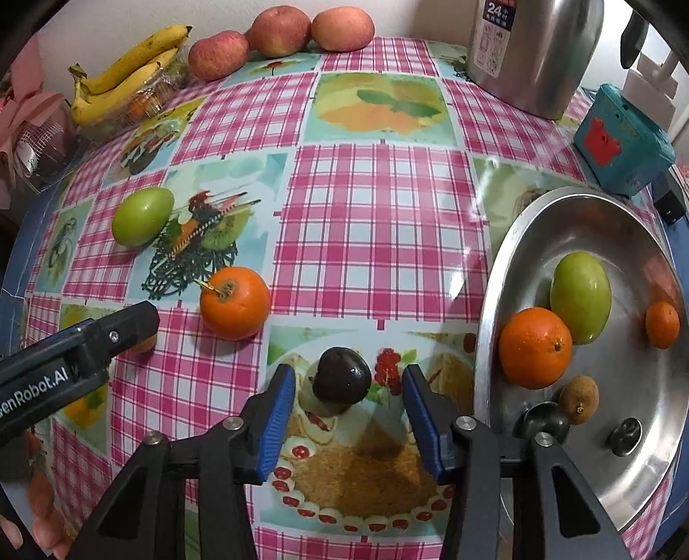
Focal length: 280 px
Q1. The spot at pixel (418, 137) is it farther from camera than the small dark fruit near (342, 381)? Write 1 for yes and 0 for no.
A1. 1

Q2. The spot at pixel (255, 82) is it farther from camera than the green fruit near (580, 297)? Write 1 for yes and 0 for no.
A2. 1

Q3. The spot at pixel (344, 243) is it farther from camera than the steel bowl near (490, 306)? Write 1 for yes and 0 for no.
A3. 1

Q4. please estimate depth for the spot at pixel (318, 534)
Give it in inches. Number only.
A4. 3.9

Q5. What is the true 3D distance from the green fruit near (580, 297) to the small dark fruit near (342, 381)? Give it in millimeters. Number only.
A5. 125

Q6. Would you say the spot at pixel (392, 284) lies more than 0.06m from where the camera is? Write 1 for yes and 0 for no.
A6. 1

